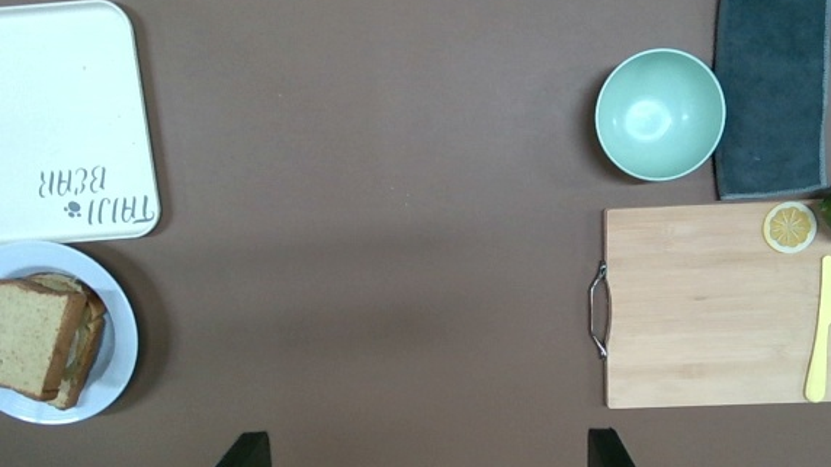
After a left-right mirror of this image, would the part of the plate near (23, 259) sit in the left or right half?
(1) right
(2) left
(1)
Would panning the wrist camera slightly right bring the lemon slice near (789, 227) nearer the image centre?
(1) no
(2) yes
(2)
Suppose a camera move to centre the wooden cutting board near (712, 322) is too small. Which side of centre will the wooden cutting board near (712, 322) still be on, left or right?
(1) left
(2) right
(2)
If this photo were flipped vertically, which side would the wooden cutting board near (712, 322) be on, right or left?
(1) left
(2) right
(2)
